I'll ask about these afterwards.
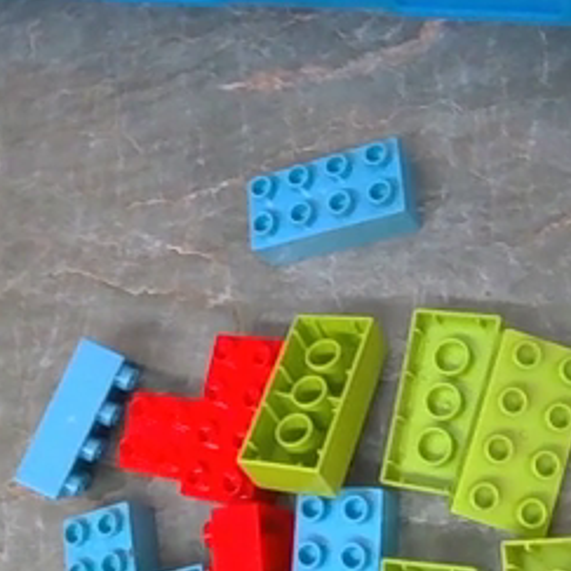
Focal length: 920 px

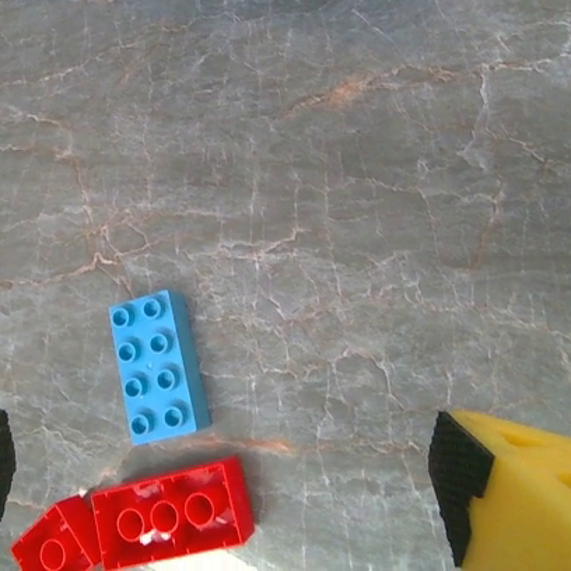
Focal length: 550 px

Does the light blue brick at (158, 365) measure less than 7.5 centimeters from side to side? yes
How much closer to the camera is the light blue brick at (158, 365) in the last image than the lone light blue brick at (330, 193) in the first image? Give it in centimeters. 10.5 centimeters
